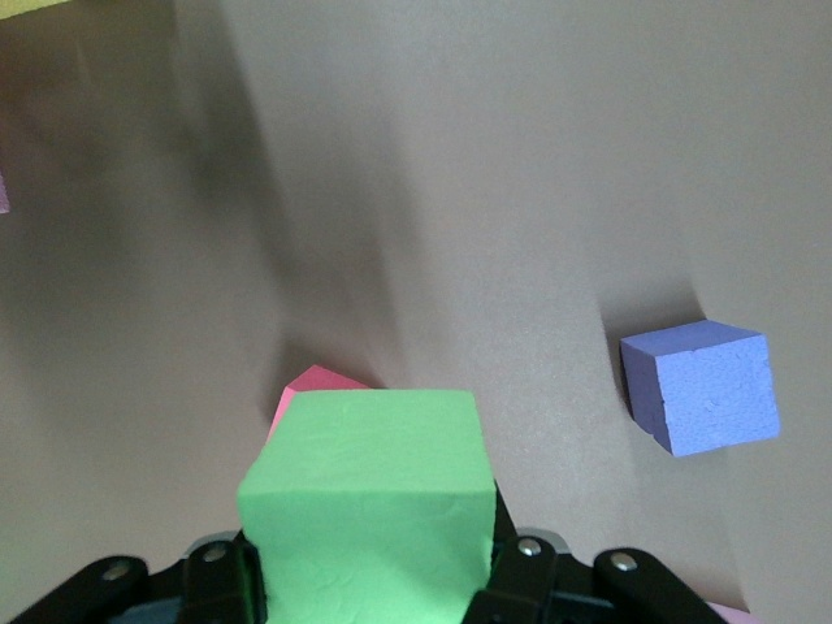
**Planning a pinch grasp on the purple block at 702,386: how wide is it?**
8.0 cm

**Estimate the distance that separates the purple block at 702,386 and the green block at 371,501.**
22.8 cm

